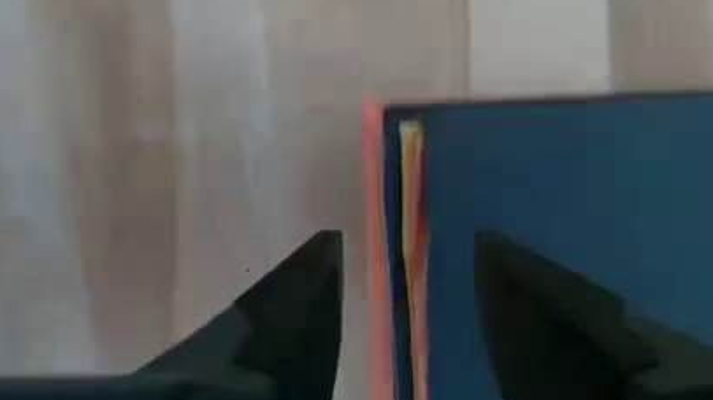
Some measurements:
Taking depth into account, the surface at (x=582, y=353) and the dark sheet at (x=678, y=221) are 102 millimeters apart.
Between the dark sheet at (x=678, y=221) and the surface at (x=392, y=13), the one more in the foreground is the surface at (x=392, y=13).
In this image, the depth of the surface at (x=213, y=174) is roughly 127 millimeters.
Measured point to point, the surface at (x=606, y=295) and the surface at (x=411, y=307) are 65 millimeters apart.
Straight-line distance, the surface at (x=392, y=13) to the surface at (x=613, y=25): 59 millimeters.
